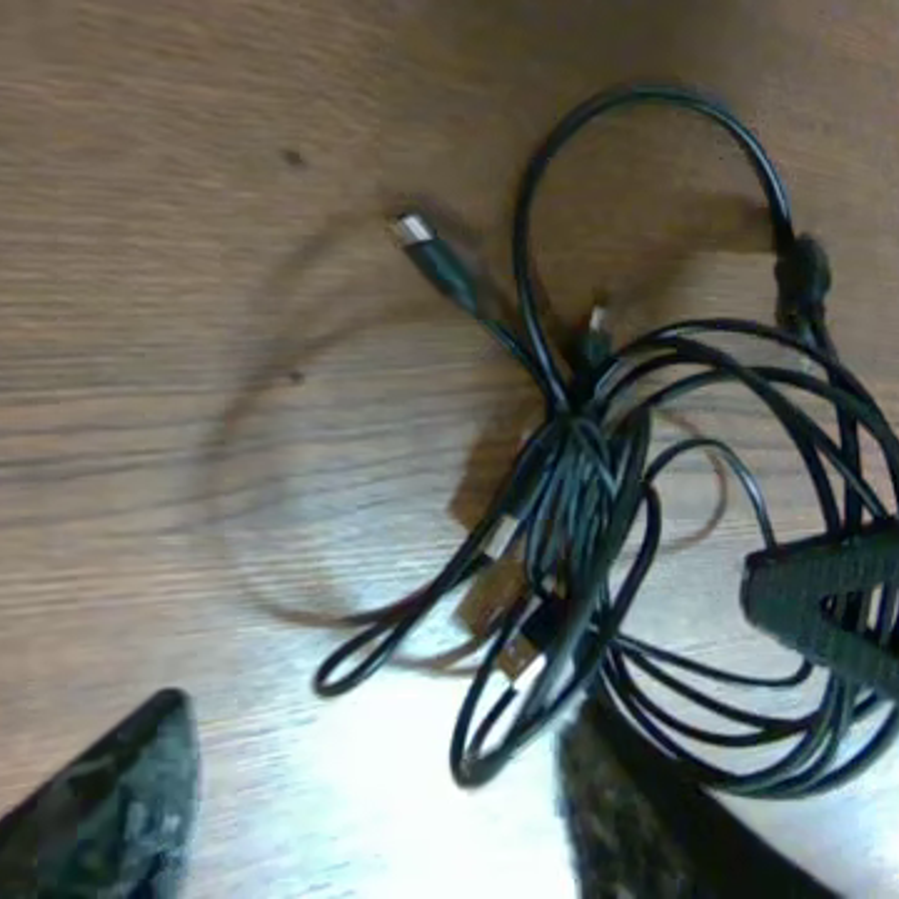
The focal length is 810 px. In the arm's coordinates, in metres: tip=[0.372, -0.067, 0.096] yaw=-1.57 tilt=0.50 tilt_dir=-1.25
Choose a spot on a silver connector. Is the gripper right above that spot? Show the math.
Silver connector: pixel (410, 228)
Where the gripper would land: (179, 469)
Offset right in the picture: about 0.059 m
Offset up in the picture: about 0.054 m
Picture right, in the arm's axes = (cos(yaw), sin(yaw)) = (cos(-1.57), sin(-1.57)) = (0.001, -1.000)
Picture up, in the arm's axes = (-sin(yaw), cos(yaw)) = (1.000, 0.001)
Move = offset right * picture right + offset up * picture up = 0.059 * (0.001, -1.000) + 0.054 * (1.000, 0.001) = (0.054, -0.059) m
New position = tip + move = (0.372, -0.067) + (0.054, -0.059) = (0.426, -0.126) m
Length of the move = sqrt(0.054^2 + (-0.059)^2) = 0.080 m
Lined up (within 0.02 m)? 0.080 >= 0.02, so no
